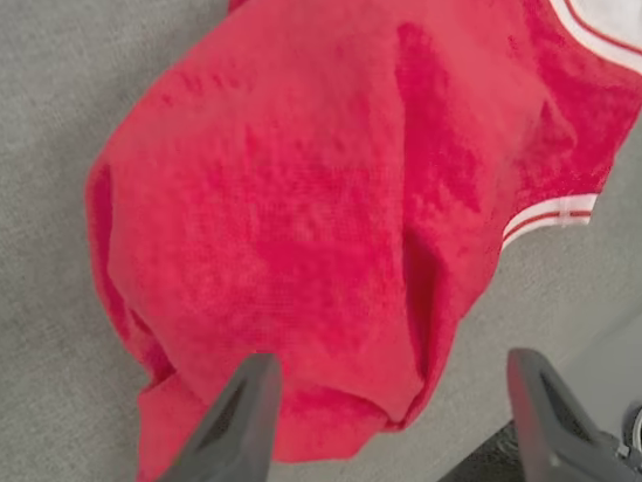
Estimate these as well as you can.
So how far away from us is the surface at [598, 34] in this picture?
around 29.0 centimeters
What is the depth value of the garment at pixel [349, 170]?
around 16.1 centimeters
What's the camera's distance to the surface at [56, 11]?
around 23.7 centimeters
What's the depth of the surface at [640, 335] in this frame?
around 91.1 centimeters
